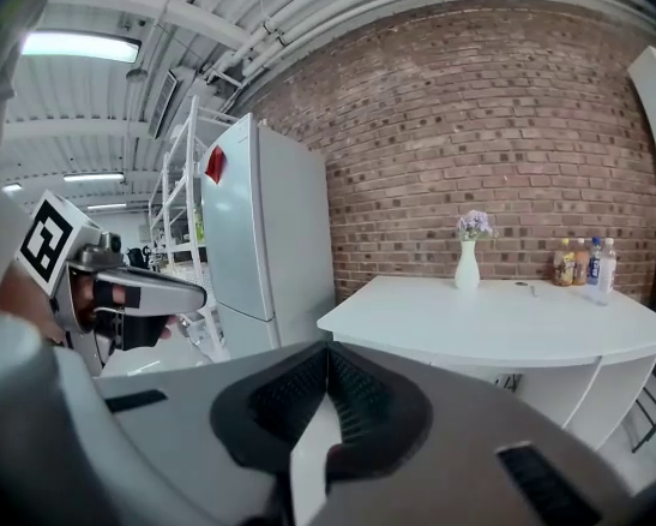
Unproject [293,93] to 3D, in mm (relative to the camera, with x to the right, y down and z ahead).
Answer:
(-290, -1380, 1133)

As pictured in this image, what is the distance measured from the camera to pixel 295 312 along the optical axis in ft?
2.784

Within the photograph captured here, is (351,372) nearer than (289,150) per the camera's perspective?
Yes

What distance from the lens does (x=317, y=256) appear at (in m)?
1.000

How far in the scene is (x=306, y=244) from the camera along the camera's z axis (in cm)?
91.5

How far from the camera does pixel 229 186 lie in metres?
0.688

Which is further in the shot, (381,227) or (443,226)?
(381,227)

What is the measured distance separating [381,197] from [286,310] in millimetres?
770

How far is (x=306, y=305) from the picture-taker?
3.022 feet

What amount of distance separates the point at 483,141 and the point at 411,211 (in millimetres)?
519

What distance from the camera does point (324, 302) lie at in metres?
1.070

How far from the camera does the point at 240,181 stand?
0.642m

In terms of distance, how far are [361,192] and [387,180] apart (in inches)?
6.62

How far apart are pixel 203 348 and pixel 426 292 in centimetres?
167.4

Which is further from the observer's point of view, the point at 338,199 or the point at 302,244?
the point at 338,199

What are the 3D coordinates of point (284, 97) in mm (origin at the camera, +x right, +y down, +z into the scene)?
(-372, -1389, 1186)

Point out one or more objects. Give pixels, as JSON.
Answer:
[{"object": "desk", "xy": [501, 317]}]

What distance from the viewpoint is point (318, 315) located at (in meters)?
1.017
